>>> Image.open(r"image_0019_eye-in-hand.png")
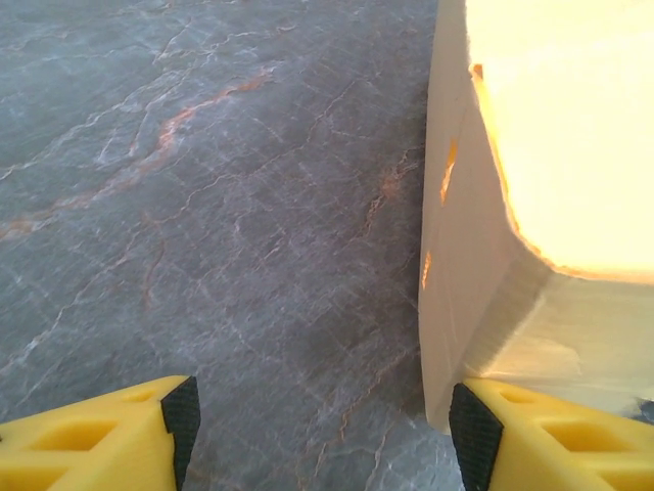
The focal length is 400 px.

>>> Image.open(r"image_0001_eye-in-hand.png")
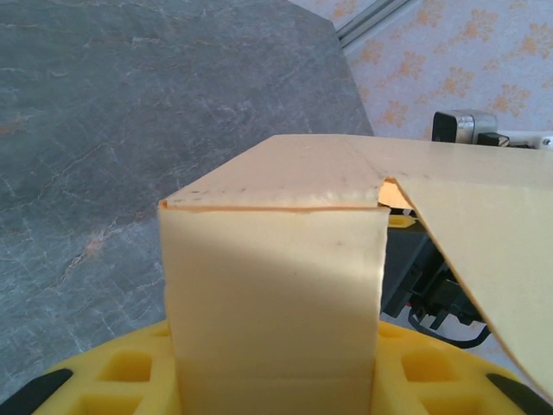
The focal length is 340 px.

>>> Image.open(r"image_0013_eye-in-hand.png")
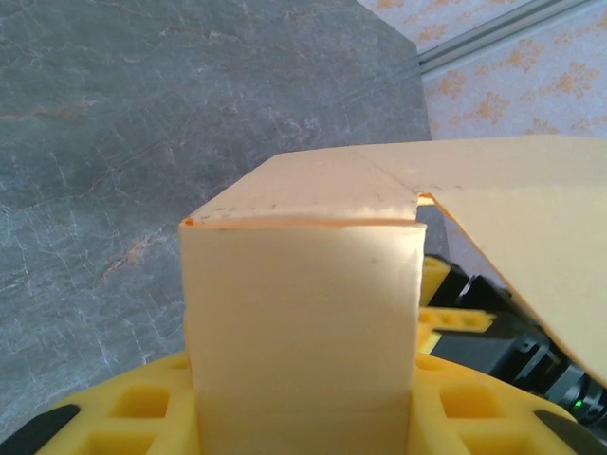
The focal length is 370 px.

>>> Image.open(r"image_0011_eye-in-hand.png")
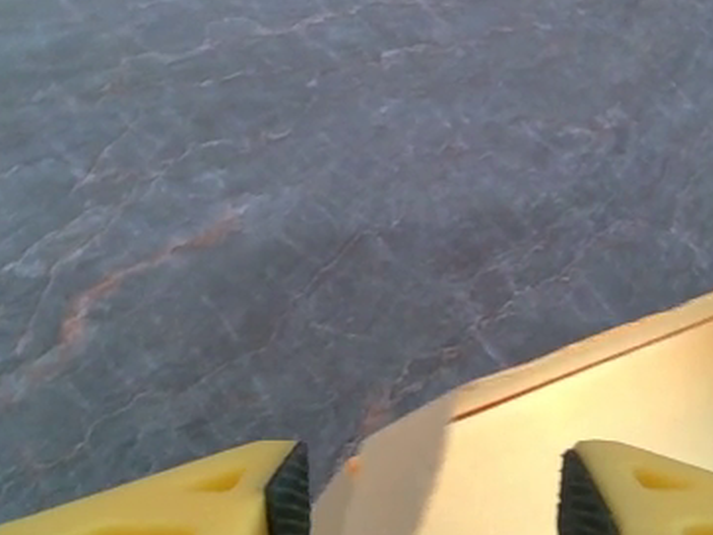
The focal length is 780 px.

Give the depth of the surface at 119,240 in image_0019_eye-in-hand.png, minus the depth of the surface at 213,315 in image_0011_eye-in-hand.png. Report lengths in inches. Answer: -5.5
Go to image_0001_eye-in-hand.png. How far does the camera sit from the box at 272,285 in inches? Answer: 2.3
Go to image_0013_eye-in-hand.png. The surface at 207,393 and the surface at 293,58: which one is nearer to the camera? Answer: surface at 207,393
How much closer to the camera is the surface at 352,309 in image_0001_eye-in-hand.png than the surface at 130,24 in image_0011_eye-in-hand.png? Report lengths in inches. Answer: 12.4
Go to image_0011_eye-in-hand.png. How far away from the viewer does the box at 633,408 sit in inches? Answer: 7.4
